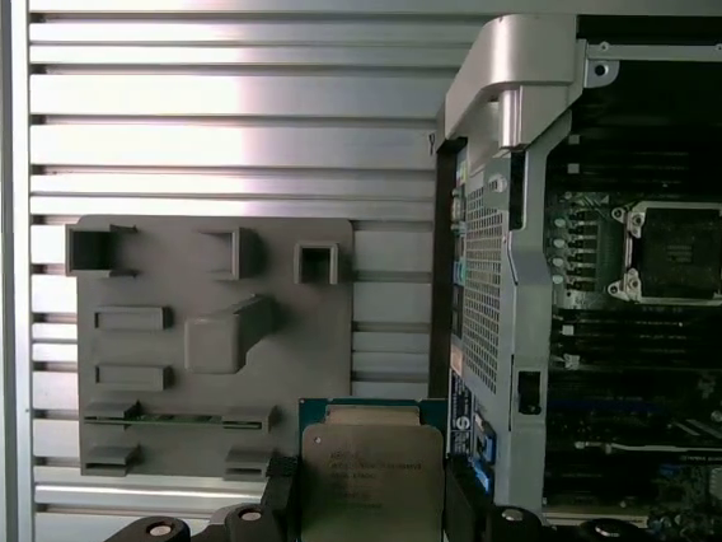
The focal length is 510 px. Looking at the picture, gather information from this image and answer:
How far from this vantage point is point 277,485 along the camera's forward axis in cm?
13.2

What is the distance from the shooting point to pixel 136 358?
0.391 meters

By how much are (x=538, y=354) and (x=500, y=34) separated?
0.470 ft

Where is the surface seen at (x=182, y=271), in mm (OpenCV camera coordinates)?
(-140, 1, 390)

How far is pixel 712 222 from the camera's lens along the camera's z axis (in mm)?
373

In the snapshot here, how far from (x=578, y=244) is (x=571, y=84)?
0.573 feet

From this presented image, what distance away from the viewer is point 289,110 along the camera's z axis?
393 mm

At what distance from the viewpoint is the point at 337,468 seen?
14.9cm

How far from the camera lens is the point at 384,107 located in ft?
1.289

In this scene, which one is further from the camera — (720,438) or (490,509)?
(720,438)

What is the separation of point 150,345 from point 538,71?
33.0 cm

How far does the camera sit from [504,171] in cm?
24.1

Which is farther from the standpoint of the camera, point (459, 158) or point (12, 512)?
point (12, 512)

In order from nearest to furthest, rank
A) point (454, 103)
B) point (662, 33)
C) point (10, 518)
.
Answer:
point (662, 33) < point (454, 103) < point (10, 518)

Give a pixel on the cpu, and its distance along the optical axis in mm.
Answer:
(373,484), 150 mm

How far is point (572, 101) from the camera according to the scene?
227 millimetres

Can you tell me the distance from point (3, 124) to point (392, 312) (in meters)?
0.347

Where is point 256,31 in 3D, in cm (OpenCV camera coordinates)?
(-8.2, -18.7, 39.1)
